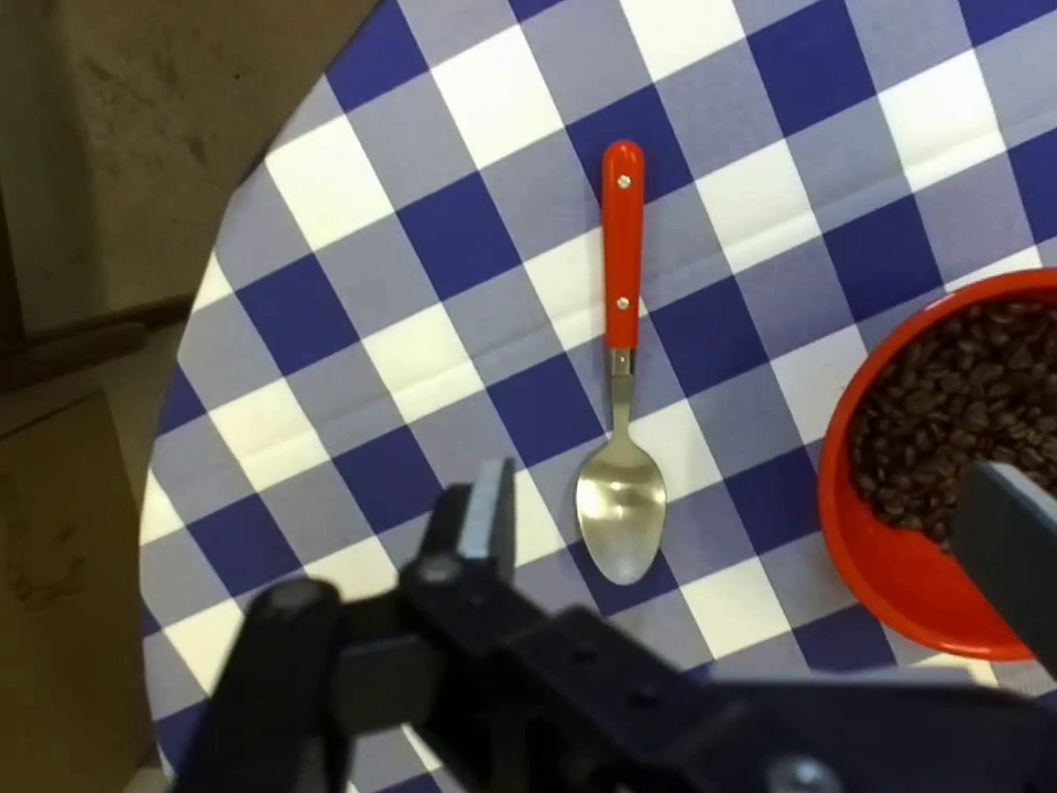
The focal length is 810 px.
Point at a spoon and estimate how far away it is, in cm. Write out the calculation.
Location: (621, 499)
Edge pixels: (620, 141), (620, 584)
Apparent size = 584 - 141 = 443 px
True size ≈ 20.1 cm
Depth = focal length × true size / apparent size = 810 × 20.1 / 443 = 36.8 cm
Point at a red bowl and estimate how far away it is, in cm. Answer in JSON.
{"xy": [905, 579], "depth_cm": 35.4}
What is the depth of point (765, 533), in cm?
38.2
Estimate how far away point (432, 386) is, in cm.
36.6
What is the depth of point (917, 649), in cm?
39.6
